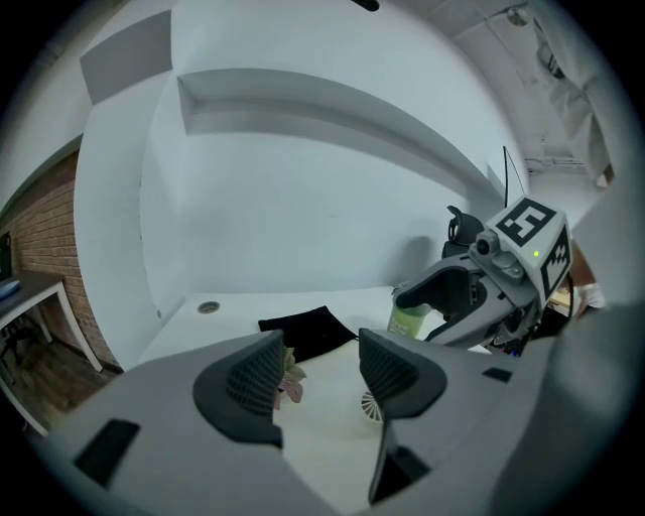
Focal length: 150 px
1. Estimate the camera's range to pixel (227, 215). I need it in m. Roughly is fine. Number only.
0.46
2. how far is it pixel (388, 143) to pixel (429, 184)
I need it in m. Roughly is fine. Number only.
0.35
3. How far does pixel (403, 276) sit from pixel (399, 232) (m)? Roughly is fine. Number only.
0.26
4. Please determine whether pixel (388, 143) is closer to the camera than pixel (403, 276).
Yes.
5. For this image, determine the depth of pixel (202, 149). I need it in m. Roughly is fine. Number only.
0.38
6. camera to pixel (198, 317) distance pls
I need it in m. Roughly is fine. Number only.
0.33
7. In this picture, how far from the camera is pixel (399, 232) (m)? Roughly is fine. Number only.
0.70
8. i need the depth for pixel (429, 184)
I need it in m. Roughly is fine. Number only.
0.71
